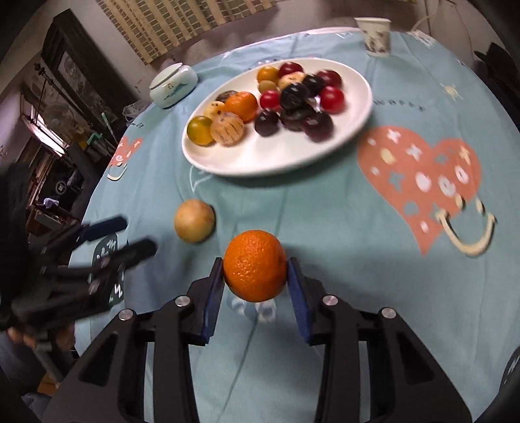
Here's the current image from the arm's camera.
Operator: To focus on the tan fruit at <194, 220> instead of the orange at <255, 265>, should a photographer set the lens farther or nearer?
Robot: farther
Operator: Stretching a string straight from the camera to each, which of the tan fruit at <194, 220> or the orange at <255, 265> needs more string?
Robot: the tan fruit
